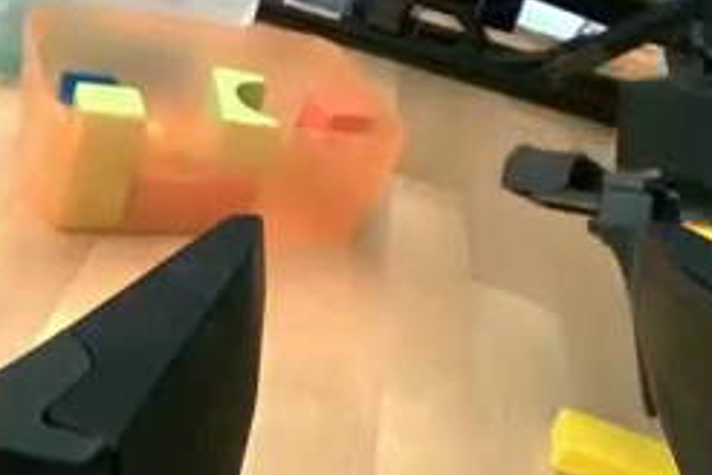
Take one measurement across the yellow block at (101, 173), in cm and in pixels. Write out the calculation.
Actual span ~ 6.7 cm
Edge pixels: (94, 227), (114, 86)
Span in the image = sqrt((114 - 94)**2 + (227 - 86)**2) = 142 px
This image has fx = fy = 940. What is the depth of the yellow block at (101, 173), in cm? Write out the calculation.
Depth = focal length * actual span / span in the image = 940 * 6.7 / 142 = 44.4 cm
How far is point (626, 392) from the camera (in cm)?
44.9
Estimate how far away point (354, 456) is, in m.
0.36
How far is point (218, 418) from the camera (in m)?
0.08
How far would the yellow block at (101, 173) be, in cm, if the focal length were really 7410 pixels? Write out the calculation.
Depth = focal length * actual span / span in the image = 7410 * 6.7 / 142 = 349.6 cm
